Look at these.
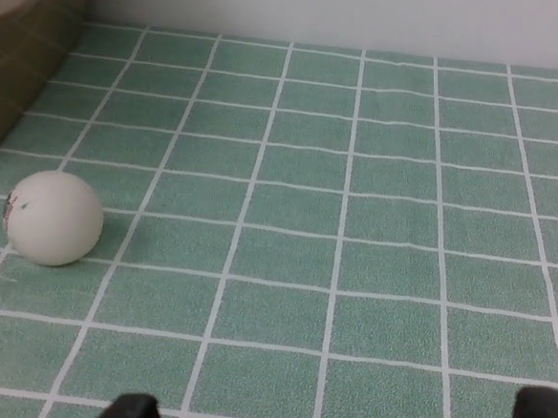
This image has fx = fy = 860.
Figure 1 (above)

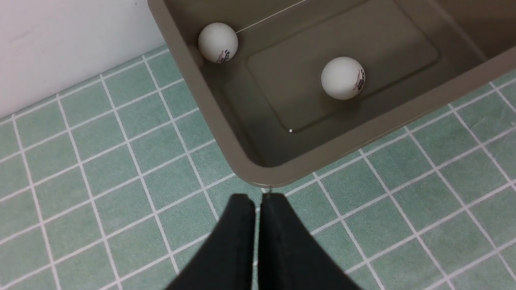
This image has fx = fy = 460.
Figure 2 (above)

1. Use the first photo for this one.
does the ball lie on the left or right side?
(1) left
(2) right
1
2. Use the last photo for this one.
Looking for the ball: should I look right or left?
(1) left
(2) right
2
